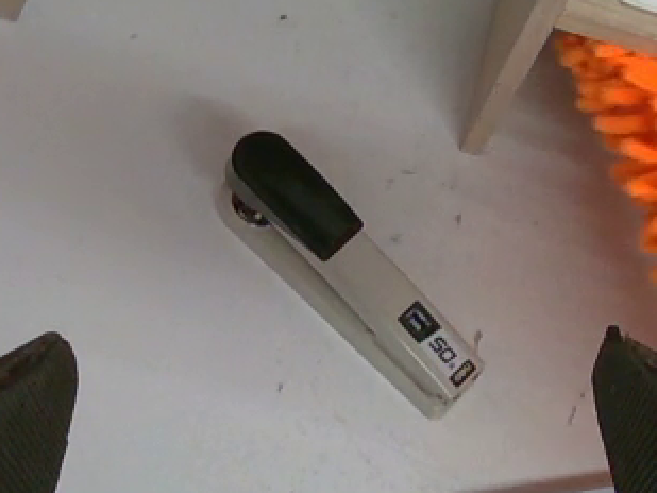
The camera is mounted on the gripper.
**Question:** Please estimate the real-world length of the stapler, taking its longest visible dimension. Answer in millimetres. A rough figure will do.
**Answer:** 143 millimeters.

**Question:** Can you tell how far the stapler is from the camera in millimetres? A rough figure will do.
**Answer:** 357 millimeters.

